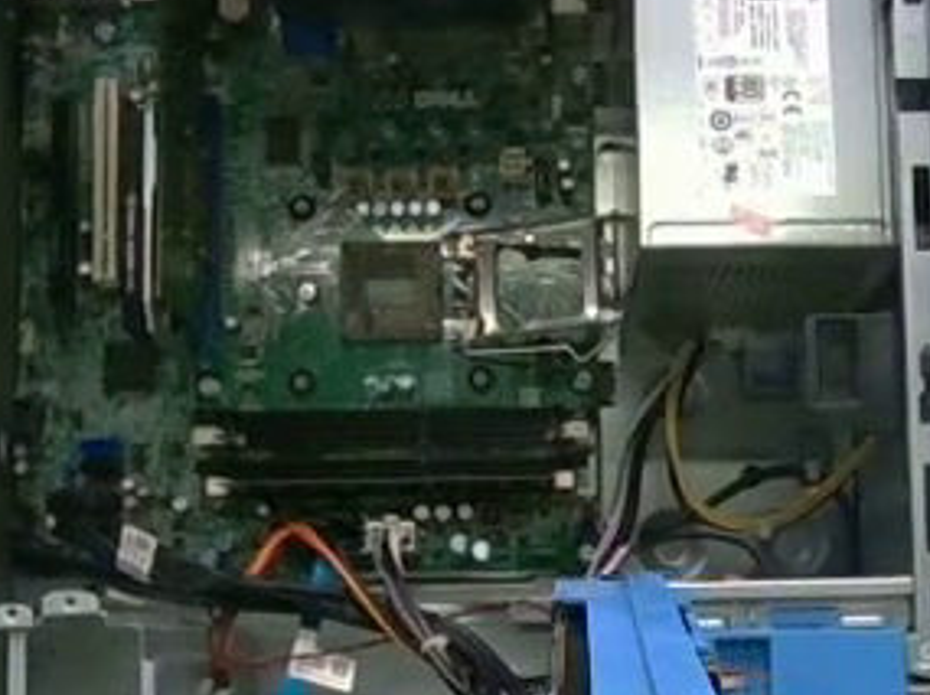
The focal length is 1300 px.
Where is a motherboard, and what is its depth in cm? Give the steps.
Pixel: (311, 301)
Edges: (21, 284), (602, 297)
Apparent span = sqrt((602 - 21)^2 + (297 - 284)^2) = 581 px
Physical span: about 24.3 cm
Distance from the camera = focal length * physical span / apparent span = 1300 * 24.3 / 581 = 54.4 cm
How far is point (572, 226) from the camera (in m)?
0.54
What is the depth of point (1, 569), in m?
0.51
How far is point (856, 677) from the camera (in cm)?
38.1
